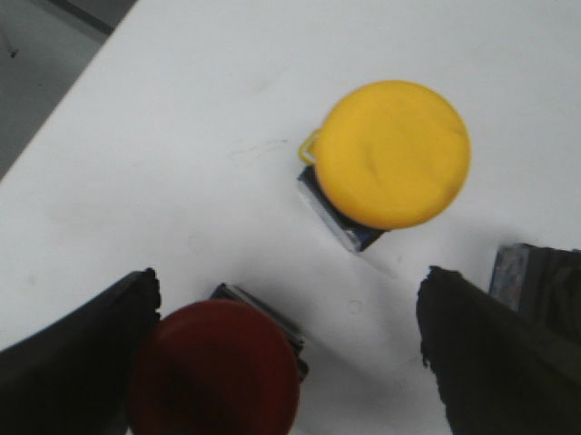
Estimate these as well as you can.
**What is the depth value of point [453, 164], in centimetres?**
It's about 10.9 cm away.

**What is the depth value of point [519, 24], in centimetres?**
It's about 19.8 cm away.

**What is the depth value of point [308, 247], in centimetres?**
It's about 18.0 cm away.

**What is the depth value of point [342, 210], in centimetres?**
It's about 11.1 cm away.

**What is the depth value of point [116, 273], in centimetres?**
It's about 17.7 cm away.

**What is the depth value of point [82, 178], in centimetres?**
It's about 18.3 cm away.

